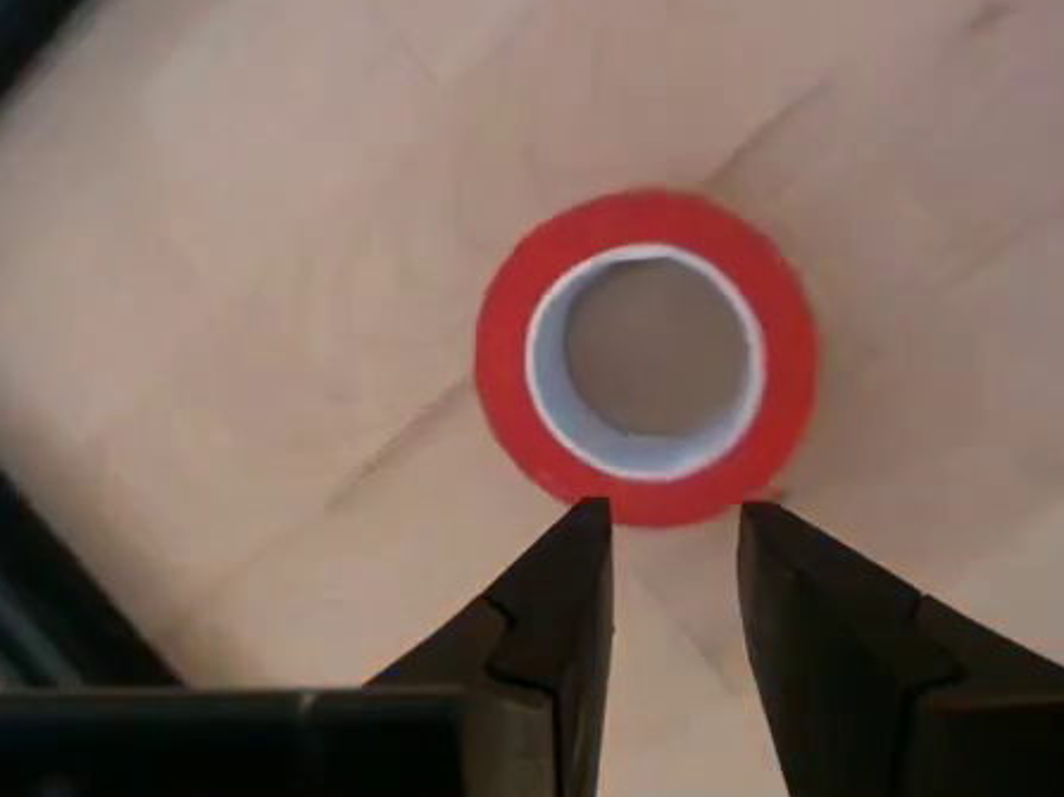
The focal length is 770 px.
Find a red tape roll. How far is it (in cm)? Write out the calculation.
Pixel: (672, 479)
Edge pixels: (477, 358), (815, 358)
Size in pixels = 815 - 477 = 338 px
Real size: about 6.2 cm
Distance from the camera = focal length * real size / size in pixels = 770 * 6.2 / 338 = 14.1 cm
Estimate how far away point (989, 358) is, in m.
0.15
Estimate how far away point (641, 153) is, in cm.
15.5
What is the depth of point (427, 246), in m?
0.17
